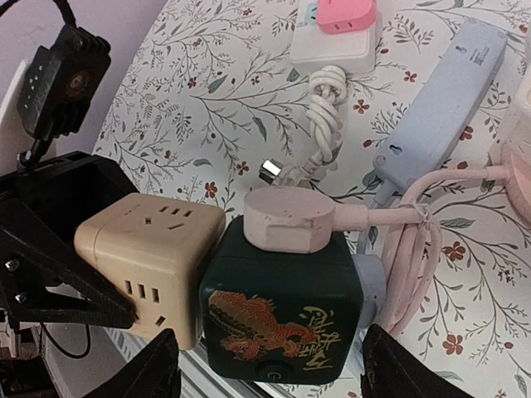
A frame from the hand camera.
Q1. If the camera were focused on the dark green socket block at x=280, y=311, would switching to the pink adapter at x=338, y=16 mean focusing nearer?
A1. no

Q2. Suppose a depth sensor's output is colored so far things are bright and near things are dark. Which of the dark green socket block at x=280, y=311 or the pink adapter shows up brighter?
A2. the pink adapter

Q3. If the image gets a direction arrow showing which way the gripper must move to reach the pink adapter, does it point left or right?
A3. right

